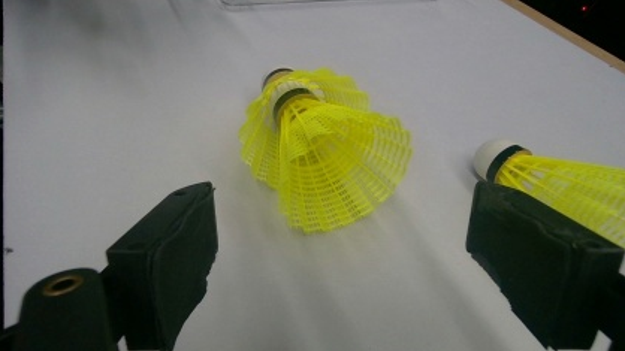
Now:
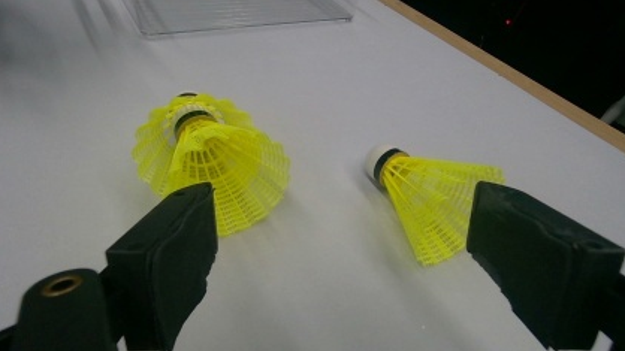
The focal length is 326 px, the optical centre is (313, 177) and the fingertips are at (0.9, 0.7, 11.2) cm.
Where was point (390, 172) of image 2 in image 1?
[512, 172]
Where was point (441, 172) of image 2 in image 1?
[579, 176]
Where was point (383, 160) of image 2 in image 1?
[502, 158]
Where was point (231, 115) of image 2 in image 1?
[337, 95]
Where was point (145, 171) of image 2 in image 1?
[247, 153]
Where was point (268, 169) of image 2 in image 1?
[379, 159]
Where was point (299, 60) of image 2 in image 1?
[387, 39]
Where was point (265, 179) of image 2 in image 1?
[373, 171]
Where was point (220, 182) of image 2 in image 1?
[320, 170]
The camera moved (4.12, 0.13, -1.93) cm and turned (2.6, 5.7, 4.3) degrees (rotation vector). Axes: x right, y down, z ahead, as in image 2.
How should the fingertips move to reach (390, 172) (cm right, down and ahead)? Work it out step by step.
Match in image 1: (512, 172)
Lens distortion: small
Corrected for the turn = (512, 172) rotated by (-2.6, -5.7, -4.3) degrees = (469, 174)
Parallax in x = 469 − 390 = 79 px
Pixels from centre = 469 − 313 = 156 px
Depth = (focal length × move right − pixels from centre × move ahead) / parallax = (326 × 4.12 − 156 × (-1.93)) / 79 = (1343.12 − (-301.08)) / 79 = 1644.2 / 79 = 20.8 cm
Right of the camera = (x − centre x) × depth / focal length = (390 − 313) × 20.8 / 326 = 4.9 cm
Down from the camera = (y − centre y) × depth / focal length = (172 − 177) × 20.8 / 326 = -0.3 cm
Offset = (right, down, depth) − fingertips = (4.9, -0.3, 20.8) − (0.9, 0.7, 11.2) = (4.0, -1.0, 9.6) cm
Would closing now pinch that exact spot? no
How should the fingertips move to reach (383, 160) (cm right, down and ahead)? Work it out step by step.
Match in image 1: (502, 158)
Lens distortion: small
Corrected for the turn = (502, 158) rotated by (-2.6, -5.7, -4.3) degrees = (459, 161)
Parallax in x = 459 − 383 = 76 px
Pixels from centre = 459 − 313 = 146 px
Depth = (focal length × move right − pixels from centre × move ahead) / parallax = (326 × 4.12 − 146 × (-1.93)) / 76 = (1343.12 − (-281.78)) / 76 = 1624.9 / 76 = 21.4 cm
Right of the camera = (x − centre x) × depth / focal length = (383 − 313) × 21.4 / 326 = 4.6 cm
Down from the camera = (y − centre y) × depth / focal length = (160 − 177) × 21.4 / 326 = -1.1 cm
Offset = (right, down, depth) − fingertips = (4.6, -1.1, 21.4) − (0.9, 0.7, 11.2) = (3.7, -1.8, 10.2) cm
Would closing now pinch that exact spot? no
